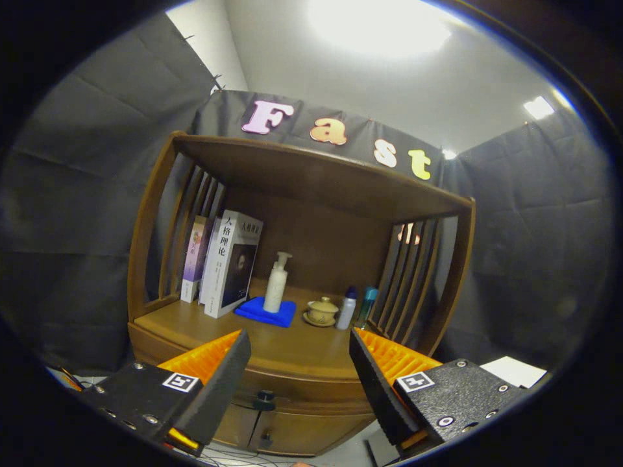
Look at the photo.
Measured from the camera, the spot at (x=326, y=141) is 1189 millimeters away.
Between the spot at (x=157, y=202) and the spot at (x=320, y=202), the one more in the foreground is the spot at (x=157, y=202).
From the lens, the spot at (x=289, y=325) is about 449 millimeters away.
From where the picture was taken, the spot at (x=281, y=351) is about 332 millimeters away.
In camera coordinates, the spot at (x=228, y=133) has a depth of 1037 millimeters.
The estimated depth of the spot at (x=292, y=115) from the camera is 1162 millimeters.
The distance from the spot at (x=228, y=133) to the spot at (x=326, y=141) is 587 millimeters.
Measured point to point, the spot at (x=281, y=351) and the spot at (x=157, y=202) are 368 millimeters apart.
